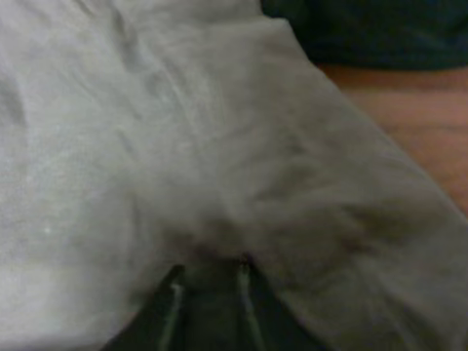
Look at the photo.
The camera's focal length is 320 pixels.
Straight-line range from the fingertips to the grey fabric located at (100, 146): 6.1 cm.
